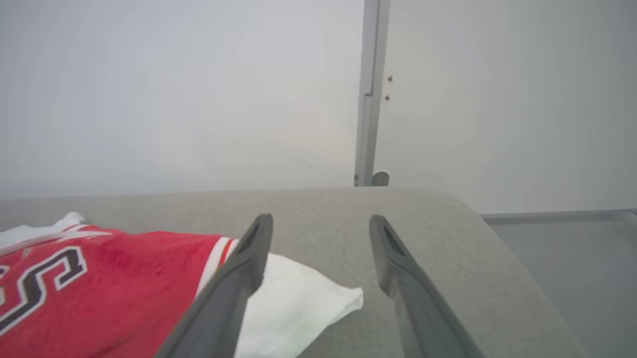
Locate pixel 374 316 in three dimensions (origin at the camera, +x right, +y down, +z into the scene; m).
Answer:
(0.047, 0.114, 0.201)

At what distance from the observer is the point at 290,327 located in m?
0.20

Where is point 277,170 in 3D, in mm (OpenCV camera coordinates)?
(-82, -15, 517)

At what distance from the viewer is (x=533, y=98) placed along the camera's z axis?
0.52 meters

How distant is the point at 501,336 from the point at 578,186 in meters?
0.74

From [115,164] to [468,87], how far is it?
0.73 m

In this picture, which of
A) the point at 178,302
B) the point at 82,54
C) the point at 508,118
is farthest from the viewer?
the point at 508,118

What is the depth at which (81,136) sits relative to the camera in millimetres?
453

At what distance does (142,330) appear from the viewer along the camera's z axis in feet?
0.60

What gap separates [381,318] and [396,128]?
42.7 cm

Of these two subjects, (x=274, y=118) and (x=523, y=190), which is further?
(x=523, y=190)

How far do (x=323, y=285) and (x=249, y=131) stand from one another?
0.34 meters

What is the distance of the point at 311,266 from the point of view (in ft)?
0.81

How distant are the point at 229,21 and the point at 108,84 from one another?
0.776ft

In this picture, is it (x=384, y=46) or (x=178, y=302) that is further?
(x=384, y=46)

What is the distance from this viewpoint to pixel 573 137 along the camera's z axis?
572mm

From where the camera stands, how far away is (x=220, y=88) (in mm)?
426

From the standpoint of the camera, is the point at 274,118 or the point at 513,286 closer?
the point at 513,286

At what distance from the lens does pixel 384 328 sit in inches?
7.58

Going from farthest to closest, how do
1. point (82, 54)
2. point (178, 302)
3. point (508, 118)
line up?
1. point (508, 118)
2. point (82, 54)
3. point (178, 302)

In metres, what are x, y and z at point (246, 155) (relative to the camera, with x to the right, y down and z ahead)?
(-0.141, -0.045, 0.494)

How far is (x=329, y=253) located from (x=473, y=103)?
0.48 meters

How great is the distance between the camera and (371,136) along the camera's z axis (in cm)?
54.2
